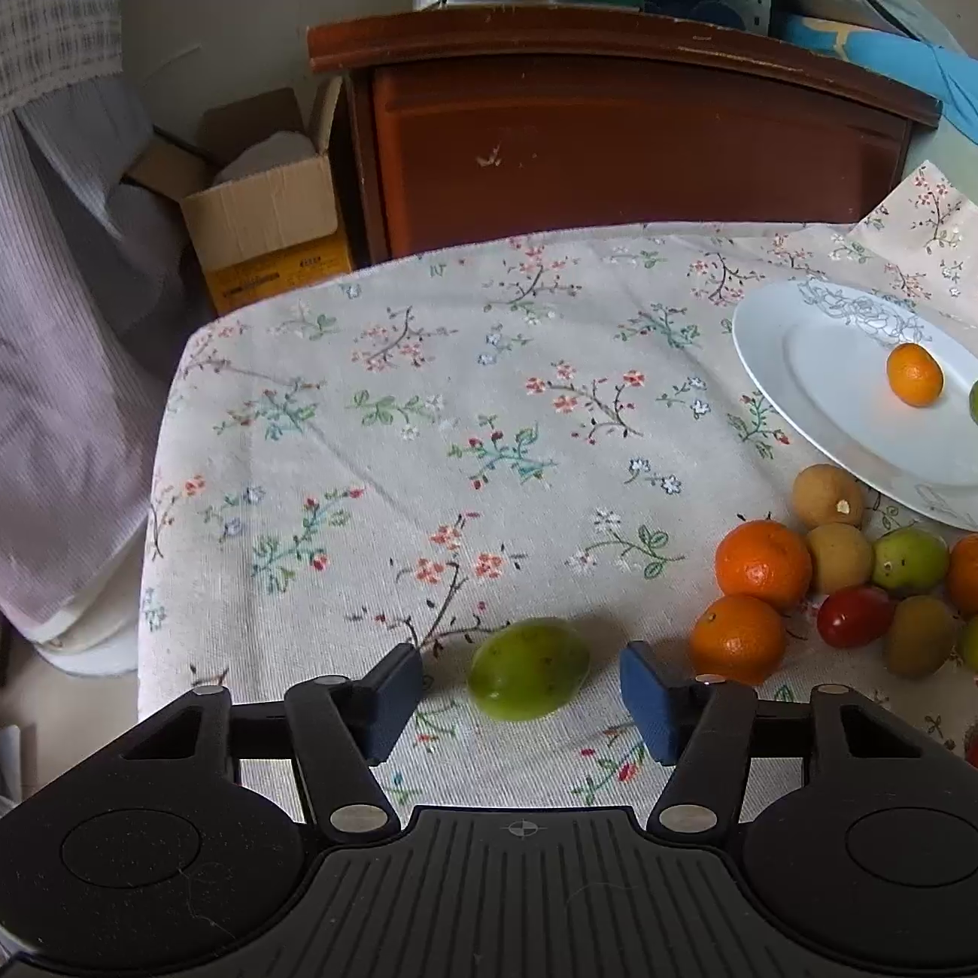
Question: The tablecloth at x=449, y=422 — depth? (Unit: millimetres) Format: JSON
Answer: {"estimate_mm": 235}

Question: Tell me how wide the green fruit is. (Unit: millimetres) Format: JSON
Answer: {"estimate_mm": 36}

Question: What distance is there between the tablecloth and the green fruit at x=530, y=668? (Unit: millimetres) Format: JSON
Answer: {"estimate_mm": 127}

